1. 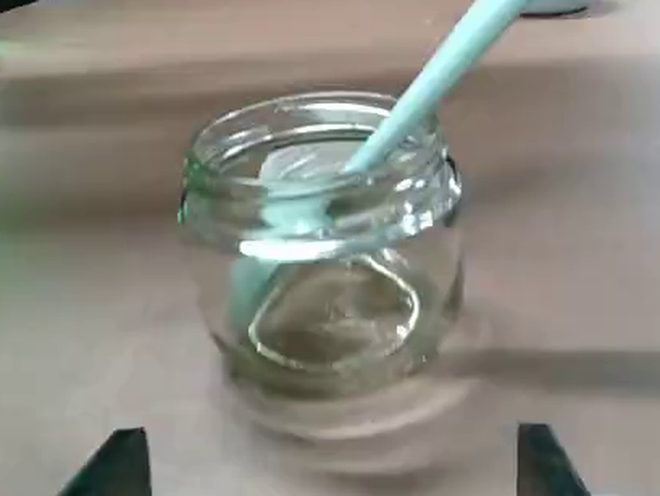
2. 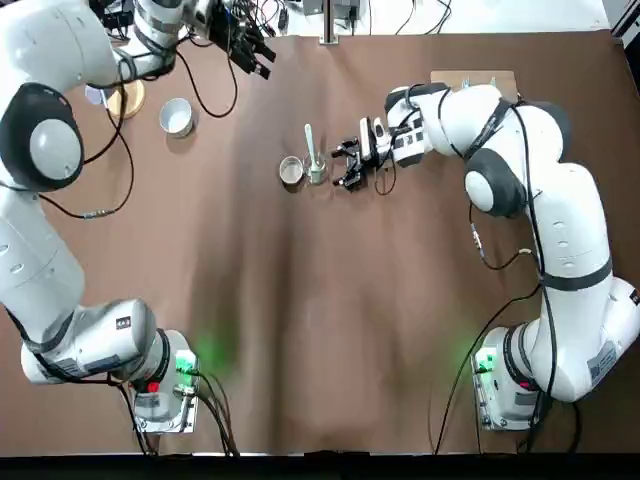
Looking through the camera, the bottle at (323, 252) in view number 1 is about 159mm away.
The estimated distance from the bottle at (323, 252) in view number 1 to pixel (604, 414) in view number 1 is 87mm.
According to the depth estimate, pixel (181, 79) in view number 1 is 548mm from the camera.
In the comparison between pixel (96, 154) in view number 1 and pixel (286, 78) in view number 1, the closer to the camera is pixel (96, 154) in view number 1.
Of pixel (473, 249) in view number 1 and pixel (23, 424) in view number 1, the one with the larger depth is pixel (473, 249) in view number 1.
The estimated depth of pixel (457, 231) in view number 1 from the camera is 259mm.
